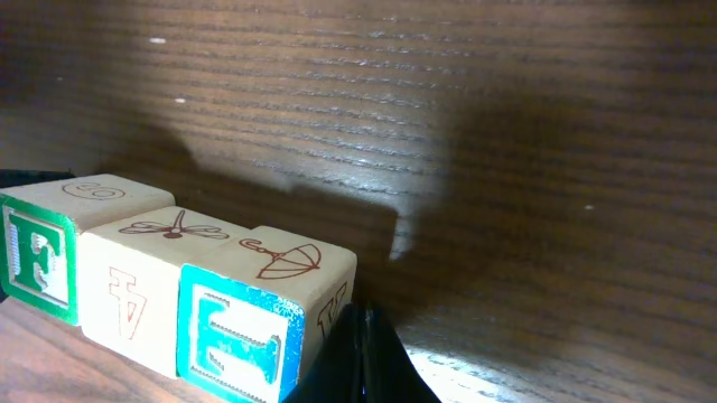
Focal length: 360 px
Depth estimate for the spot at <149, 162>, please. I need it in millimeters.
Answer: Approximately 113 mm.
What's the additional depth of the spot at <92, 142> compared with the spot at <285, 283> (millimeters)?
Answer: Approximately 45 mm.
which one closer to camera, the spot at <74, 335> or the spot at <212, 197>?
Answer: The spot at <212, 197>.
From the camera, how far is the spot at <335, 261> (millimeters)?
Answer: Approximately 87 mm.
I want to know how far the spot at <304, 124> is from the camera. I need it in millimeters.
Answer: Approximately 93 mm.
How much distance lies between the spot at <212, 197> and the spot at <285, 283>, point to point (millimeters)?
Answer: Approximately 47 mm.
